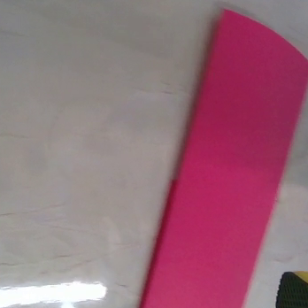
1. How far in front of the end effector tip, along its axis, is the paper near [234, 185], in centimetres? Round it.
Along the tool axis, the paper near [234, 185] sits beyond the tool tip by 12 cm.
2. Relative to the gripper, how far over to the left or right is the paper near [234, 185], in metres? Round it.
Relative to the jaws, the side-to-side position of the paper near [234, 185] is 0.07 m to the right.
